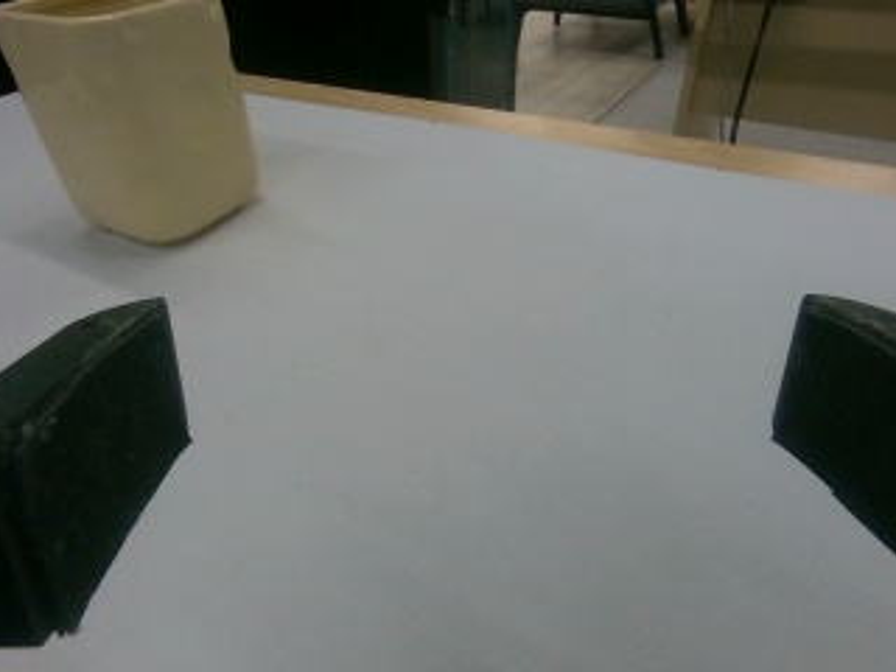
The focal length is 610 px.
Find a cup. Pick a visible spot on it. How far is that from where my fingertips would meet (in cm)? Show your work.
Where the fingertips would meet: at (483, 371), depth ≈ 11.2 cm
Cup: at (121, 65), depth ≈ 26.1 cm
Ahead = object depth - fingertip depth = 26.1 - 11.2 = 14.9 cm
Right of the fingertips ≈ -14.4 cm
Down from the fingertips ≈ -12.3 cm
Total distance = √(ahead² + right² + down²) = √(14.9² + (-14.4)² + (-12.3)²) = 24.1 cm
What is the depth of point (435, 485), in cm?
19.4
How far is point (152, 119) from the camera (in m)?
0.279
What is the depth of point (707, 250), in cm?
29.7
